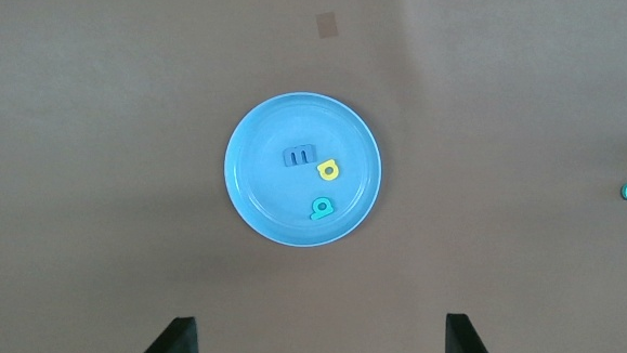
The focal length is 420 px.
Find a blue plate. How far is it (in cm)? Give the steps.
Location: (258, 201)
Edge pixels: (247, 114), (357, 224)
Apparent size = √((357 - 247)² + (224 - 114)²) = 156 px
True size ≈ 19.8 cm
Distance = focal length · true size / apparent size = 420 · 19.8 / 156 = 53.3 cm
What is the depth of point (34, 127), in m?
0.54
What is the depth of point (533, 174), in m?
0.56
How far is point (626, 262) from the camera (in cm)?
58.0
